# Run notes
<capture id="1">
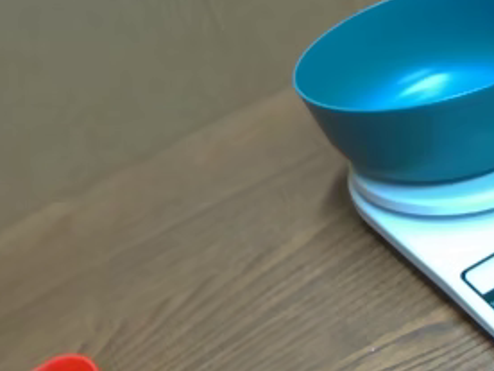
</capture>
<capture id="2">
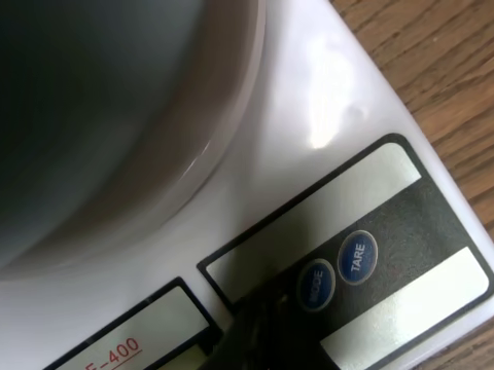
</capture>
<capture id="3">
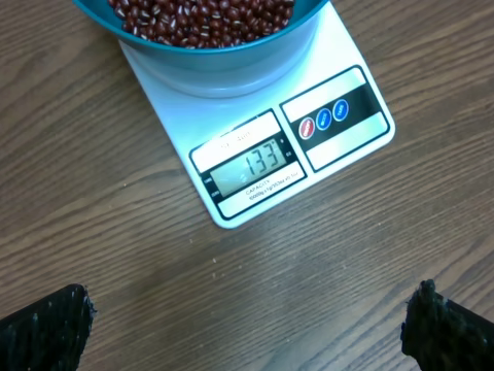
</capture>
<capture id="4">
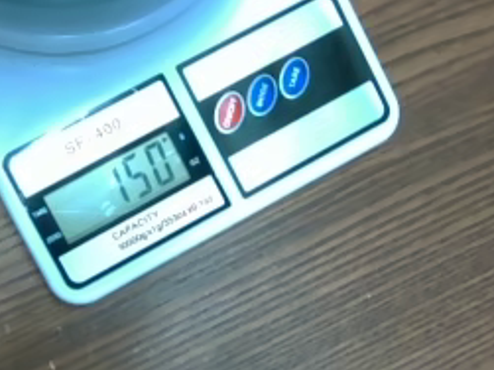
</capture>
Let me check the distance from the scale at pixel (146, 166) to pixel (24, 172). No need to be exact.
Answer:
~4 centimetres.
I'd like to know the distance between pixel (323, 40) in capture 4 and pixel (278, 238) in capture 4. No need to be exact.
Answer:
~8 centimetres.
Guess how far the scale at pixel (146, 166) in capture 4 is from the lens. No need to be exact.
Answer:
~23 centimetres.
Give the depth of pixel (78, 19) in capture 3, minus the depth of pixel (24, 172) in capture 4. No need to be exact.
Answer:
4 centimetres.
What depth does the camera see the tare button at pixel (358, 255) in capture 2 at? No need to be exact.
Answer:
~9 centimetres.
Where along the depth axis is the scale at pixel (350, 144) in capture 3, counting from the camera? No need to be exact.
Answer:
~24 centimetres.
